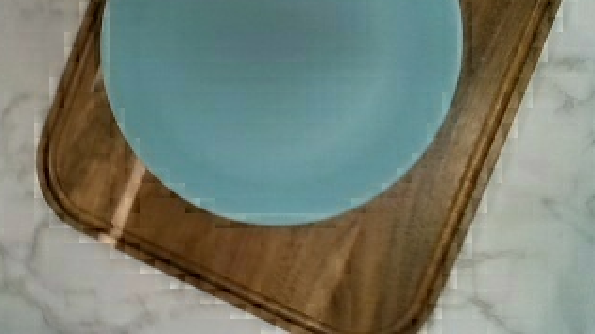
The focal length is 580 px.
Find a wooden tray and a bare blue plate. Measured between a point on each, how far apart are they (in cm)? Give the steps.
Wooden tray: at (344, 274), depth ≈ 41.7 cm
Bare blue plate: at (280, 55), depth ≈ 42.5 cm
Offset in the image plane ≈ 16.4 cm
Depth offset = 42.5 − 41.7 = 0.8 cm
Total distance = √(offset in the image plane² + depth offset²) = √(16.4² + 0.8²) = 16.4 cm
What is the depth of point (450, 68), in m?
0.387
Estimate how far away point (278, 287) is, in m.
0.426
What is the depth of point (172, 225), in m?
0.444
